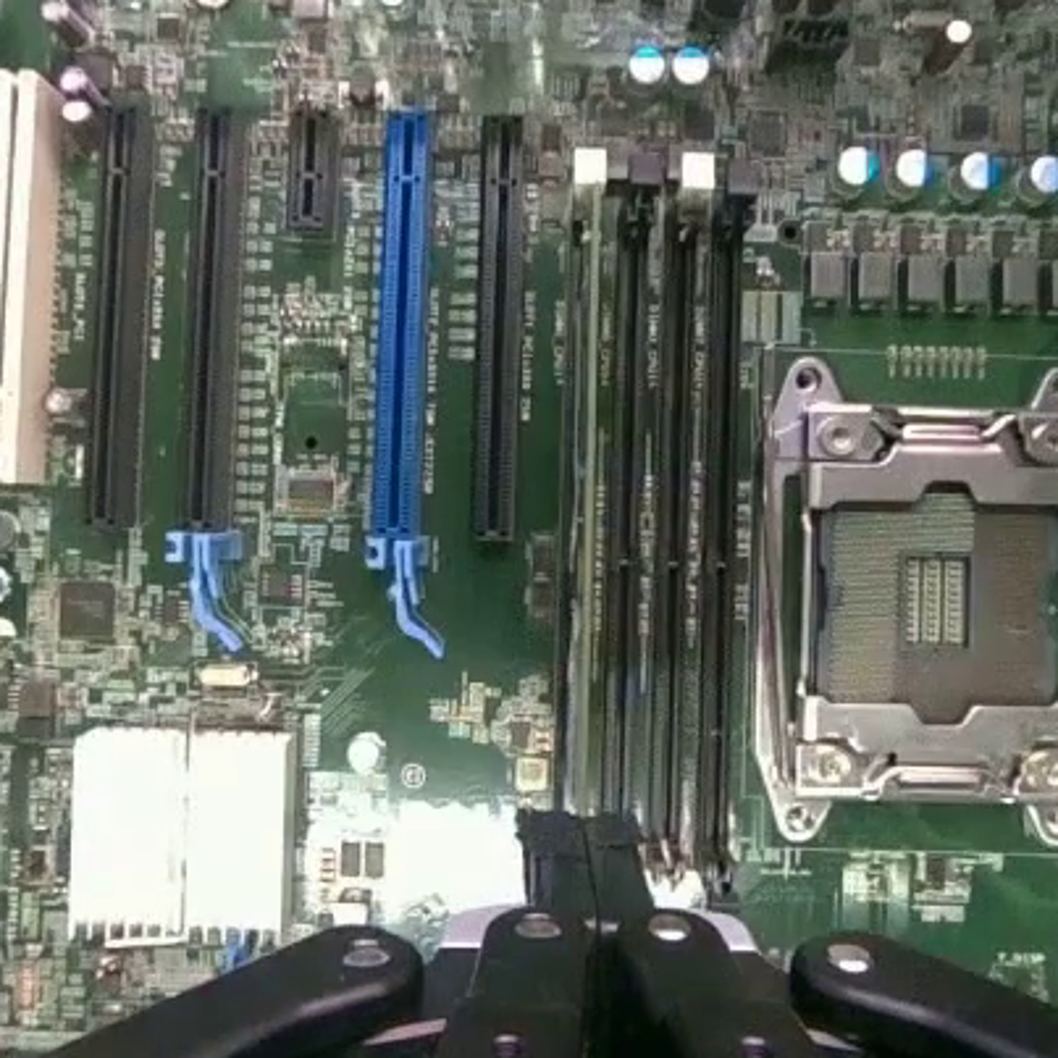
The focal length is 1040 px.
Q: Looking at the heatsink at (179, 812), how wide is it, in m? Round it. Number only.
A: 0.05
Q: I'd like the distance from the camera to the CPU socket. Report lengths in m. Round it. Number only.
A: 0.22
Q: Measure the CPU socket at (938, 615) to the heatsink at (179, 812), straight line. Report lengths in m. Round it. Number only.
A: 0.16
